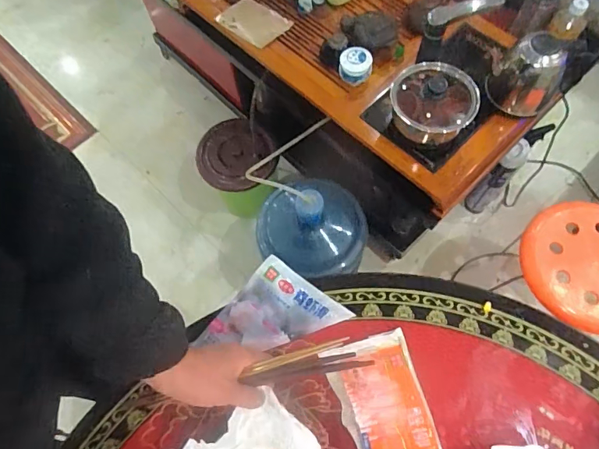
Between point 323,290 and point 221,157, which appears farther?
point 221,157

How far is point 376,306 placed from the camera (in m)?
0.612

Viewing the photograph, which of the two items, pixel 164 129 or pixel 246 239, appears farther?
pixel 164 129

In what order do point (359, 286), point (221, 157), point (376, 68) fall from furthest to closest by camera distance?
point (221, 157) > point (376, 68) > point (359, 286)

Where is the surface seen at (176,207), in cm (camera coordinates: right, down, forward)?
(-38.6, -5.3, 139.0)

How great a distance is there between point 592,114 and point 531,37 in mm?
819

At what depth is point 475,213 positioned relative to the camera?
1.312m

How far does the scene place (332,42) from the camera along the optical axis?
36.72 inches

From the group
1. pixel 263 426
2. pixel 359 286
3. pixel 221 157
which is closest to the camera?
pixel 263 426

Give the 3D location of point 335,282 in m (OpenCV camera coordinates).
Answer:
(0.052, 0.083, 0.632)

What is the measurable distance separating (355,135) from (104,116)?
1044 mm

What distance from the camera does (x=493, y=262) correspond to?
49.28 inches

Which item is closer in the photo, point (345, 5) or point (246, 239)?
point (345, 5)

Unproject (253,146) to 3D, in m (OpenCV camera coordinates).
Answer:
(-0.116, -0.200, 1.127)

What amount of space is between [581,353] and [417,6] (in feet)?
2.555

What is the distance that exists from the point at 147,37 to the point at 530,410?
1586 millimetres

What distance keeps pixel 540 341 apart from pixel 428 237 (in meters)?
0.771

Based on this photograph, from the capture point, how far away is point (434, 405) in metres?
0.566

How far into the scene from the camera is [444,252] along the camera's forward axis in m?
1.309

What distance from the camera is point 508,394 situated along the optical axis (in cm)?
55.7

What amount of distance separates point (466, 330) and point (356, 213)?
1.602 ft

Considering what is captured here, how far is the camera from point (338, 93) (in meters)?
0.957

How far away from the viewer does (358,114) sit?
924mm
